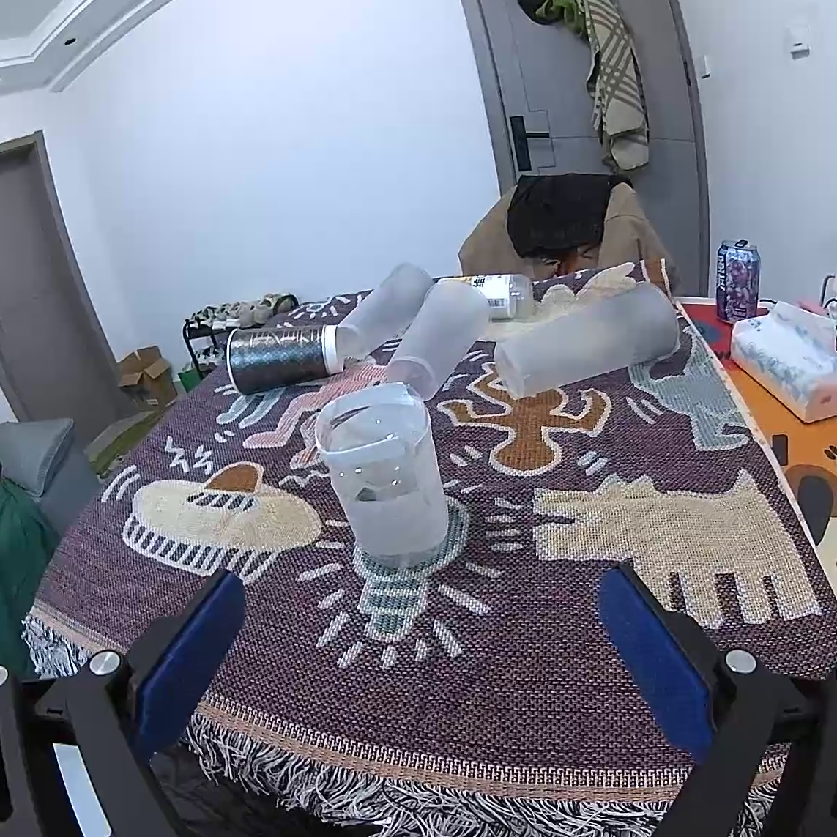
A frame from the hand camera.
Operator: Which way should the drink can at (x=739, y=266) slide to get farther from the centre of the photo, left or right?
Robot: Right.
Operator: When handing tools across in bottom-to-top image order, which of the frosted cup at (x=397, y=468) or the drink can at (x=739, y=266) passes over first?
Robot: The frosted cup.
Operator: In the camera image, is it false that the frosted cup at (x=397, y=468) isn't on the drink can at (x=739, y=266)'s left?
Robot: Yes.
